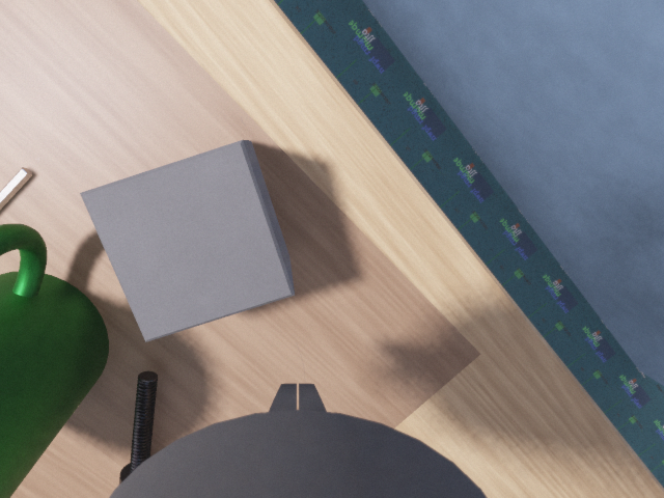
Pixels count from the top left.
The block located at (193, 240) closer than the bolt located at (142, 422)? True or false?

True.

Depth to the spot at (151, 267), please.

14.8 cm.

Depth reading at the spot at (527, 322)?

24.1 cm.

